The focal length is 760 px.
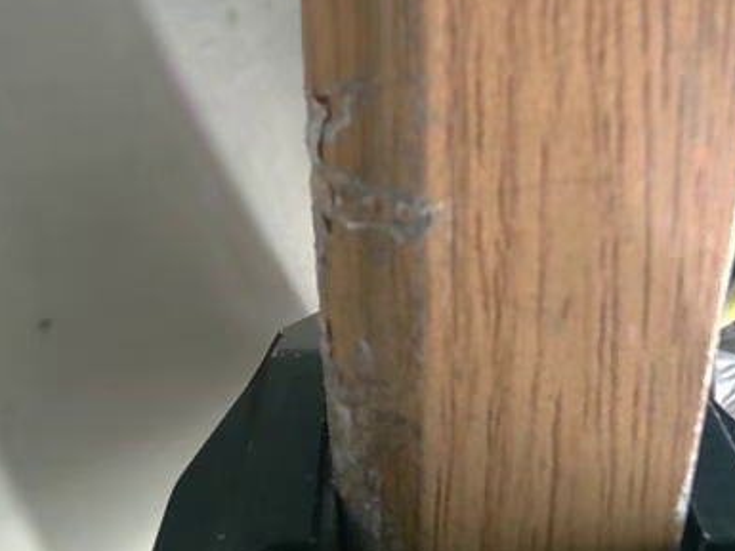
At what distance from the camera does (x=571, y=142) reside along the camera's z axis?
1.88 inches

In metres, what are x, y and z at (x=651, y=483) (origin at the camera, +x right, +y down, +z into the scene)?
(0.021, 0.015, 0.054)

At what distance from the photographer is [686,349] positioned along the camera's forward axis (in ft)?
0.169

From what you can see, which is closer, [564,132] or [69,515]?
[564,132]

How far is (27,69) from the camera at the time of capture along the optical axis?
0.122 metres

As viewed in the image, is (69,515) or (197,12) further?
(197,12)

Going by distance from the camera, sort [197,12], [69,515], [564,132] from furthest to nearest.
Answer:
[197,12], [69,515], [564,132]

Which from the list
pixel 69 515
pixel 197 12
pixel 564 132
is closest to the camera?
pixel 564 132

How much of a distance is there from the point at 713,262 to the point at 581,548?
2.3 cm

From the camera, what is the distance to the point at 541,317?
0.050m

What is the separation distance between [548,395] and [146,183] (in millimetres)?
102

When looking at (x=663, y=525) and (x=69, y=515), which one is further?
(x=69, y=515)

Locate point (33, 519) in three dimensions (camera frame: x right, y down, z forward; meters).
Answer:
(-0.049, 0.036, 0.112)

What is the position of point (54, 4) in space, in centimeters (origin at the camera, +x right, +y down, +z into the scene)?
(-5.3, -4.6, 12.8)

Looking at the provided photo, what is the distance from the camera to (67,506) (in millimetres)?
116

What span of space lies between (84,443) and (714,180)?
0.102 metres

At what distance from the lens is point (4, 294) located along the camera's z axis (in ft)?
0.370

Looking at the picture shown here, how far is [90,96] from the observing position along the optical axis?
0.428ft

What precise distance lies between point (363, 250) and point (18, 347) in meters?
0.082

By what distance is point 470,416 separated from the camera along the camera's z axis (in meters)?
0.052

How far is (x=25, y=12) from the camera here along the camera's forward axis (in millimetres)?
124

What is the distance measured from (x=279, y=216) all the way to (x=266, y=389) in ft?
0.307
